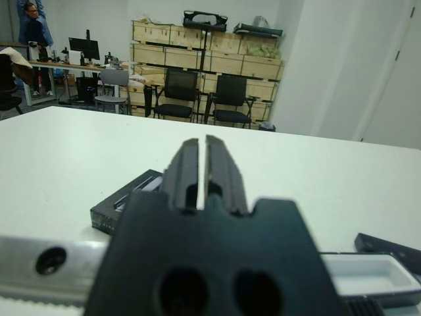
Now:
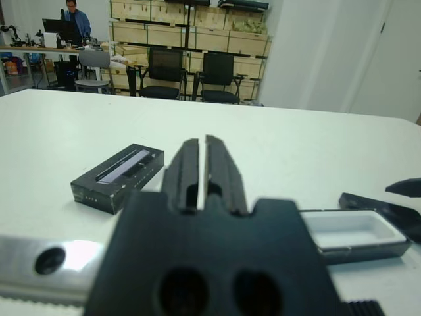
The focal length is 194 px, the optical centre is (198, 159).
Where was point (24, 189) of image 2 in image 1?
[44, 211]
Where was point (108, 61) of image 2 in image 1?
[127, 80]
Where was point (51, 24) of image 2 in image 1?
[76, 43]
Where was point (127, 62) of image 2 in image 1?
[145, 81]
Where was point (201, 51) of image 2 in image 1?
[215, 73]
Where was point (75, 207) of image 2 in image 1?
[92, 232]
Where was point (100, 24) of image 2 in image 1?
[121, 45]
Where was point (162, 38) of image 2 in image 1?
[179, 60]
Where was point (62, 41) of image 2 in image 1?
[85, 59]
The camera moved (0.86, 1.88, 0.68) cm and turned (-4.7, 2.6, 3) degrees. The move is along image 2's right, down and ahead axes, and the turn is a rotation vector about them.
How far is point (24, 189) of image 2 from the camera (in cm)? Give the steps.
Match in image 1: (44, 211)
Lens distortion: small
With the camera's turn undone = (44, 211) rotated by (4.7, -2.6, -3) degrees = (35, 204)
Disparity in y = 204 - 189 = 15 px
Pixels from centre = 204 - 159 = 45 px
Depth = (focal length * move down - pixels from centre * move ahead) / disparity = (194 * 1.88 - 45 * 0.68) / 15 = (364.72 - 30.6) / 15 = 334.12 / 15 = 22.3 cm
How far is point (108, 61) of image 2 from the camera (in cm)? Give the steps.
Match in image 1: (127, 80)
Lens distortion: small
With the camera's turn undone = (127, 80) rotated by (4.7, -2.6, -3) degrees = (109, 63)
Disparity in y = 63 - 61 = 2 px, too small to triangulate
Depth ≈ 194.9 cm
